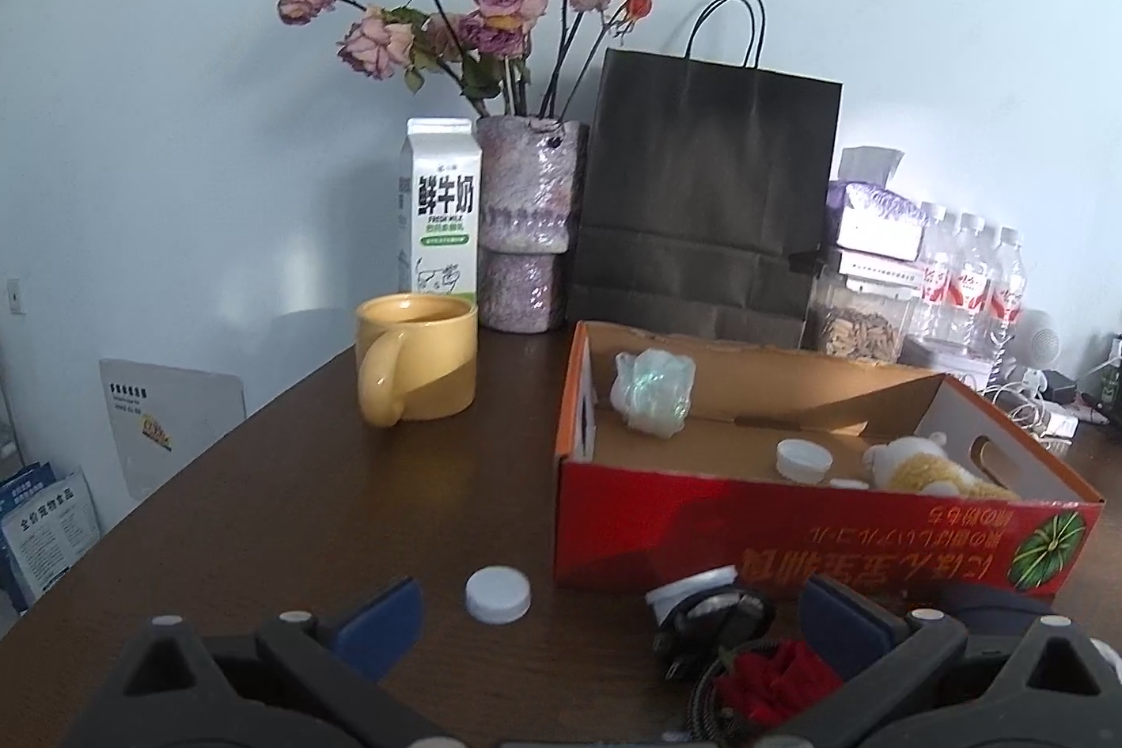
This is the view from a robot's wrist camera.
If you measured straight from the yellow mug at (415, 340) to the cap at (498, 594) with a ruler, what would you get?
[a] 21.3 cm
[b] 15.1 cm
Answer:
[a]
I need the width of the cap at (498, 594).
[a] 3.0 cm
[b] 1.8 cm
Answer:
[a]
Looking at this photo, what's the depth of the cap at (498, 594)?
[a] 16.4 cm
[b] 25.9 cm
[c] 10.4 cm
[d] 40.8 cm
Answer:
[b]
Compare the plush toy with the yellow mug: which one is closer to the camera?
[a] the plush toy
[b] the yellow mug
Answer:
[a]
